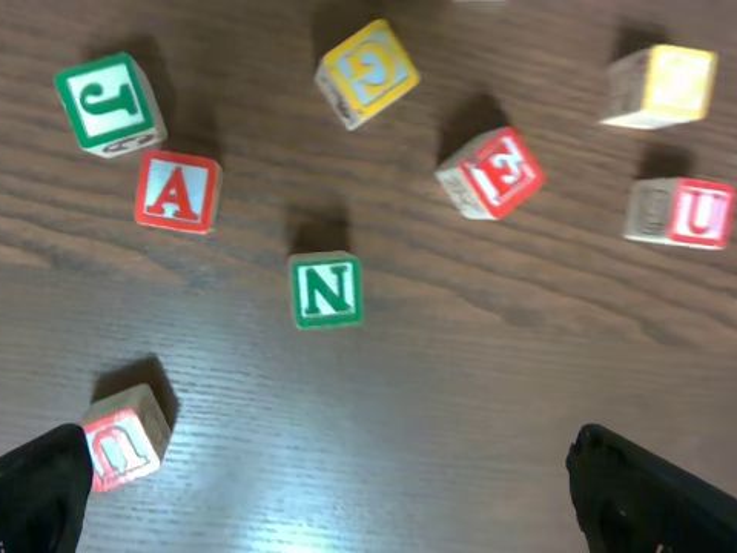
The U-like letter at [126, 443] is how far from point [209, 501]? Tell me briefly.
Approximately 65 mm.
Looking at this photo, what's the depth of the blue letter at [367, 72]? Answer in a sentence.
I'd say 203 mm.
Ranking point [209, 501] and the U-like letter at [126, 443] by distance from the camera, which comes out farther? Answer in a sentence.
The farther one is point [209, 501].
Can you see whether point [160, 298] or point [611, 381] is farther from the camera? Answer in a sentence.
Point [611, 381] is more distant.
Estimate the camera's range to point [343, 327]. Tell me briefly.
247 mm.
Depth reading at point [56, 226]? Tell me briefly.
Looks like 211 mm.
